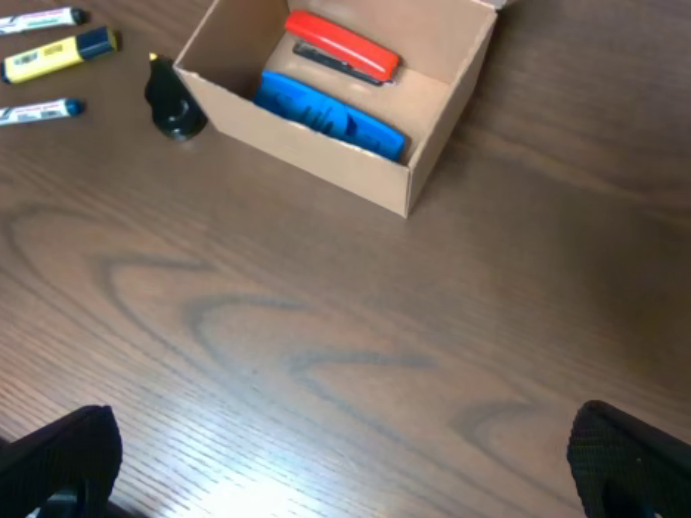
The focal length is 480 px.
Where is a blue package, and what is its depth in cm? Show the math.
Pixel: (287, 96)
Edges: (260, 85), (402, 151)
Apparent size = √((402 - 260)² + (151 - 85)²) = 157 px
Actual size ≈ 14.0 cm
Depth = focal length · actual size / apparent size = 480 · 14.0 / 157 = 42.8 cm
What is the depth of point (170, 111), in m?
0.43
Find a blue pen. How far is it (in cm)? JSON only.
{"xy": [67, 108], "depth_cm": 44.3}
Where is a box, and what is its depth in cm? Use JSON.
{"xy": [434, 30], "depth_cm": 37.5}
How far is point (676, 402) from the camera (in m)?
0.35
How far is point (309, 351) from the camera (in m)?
0.39
